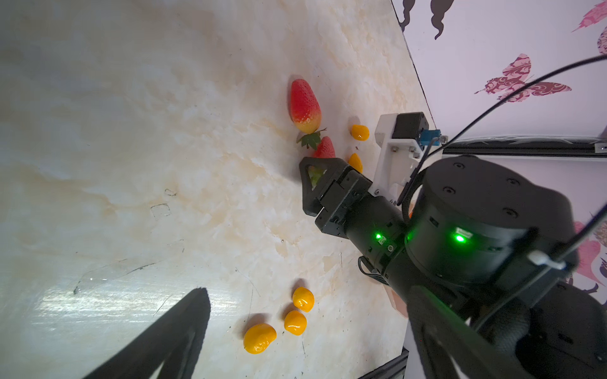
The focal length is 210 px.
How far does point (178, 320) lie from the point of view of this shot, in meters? Point (178, 320) has a depth from the camera of 0.079 m.
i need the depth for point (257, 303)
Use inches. In this image, the depth of point (257, 303) is roughly 10.0 in.
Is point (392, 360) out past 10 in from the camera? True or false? true
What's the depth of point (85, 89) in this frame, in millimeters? Point (85, 89) lies at roughly 138 mm from the camera.
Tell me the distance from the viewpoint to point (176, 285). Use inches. Point (176, 285) appears at a camera distance of 7.4 in.
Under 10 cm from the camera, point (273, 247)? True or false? false
